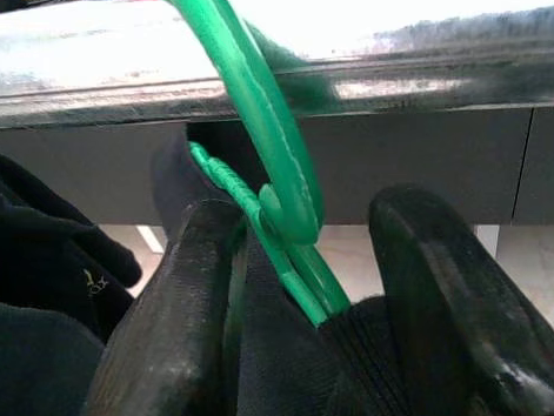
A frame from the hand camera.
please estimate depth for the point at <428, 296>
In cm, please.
Roughly 7.0 cm.
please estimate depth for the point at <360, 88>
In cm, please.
Roughly 9.1 cm.
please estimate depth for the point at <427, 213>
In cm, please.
Roughly 8.4 cm.
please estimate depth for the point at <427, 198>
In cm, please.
Roughly 9.0 cm.
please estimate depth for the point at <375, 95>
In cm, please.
Roughly 9.2 cm.
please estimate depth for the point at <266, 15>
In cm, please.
Roughly 8.7 cm.
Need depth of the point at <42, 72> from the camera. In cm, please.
Roughly 11.8 cm from the viewpoint.
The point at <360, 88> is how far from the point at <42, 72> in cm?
Roughly 8.0 cm.
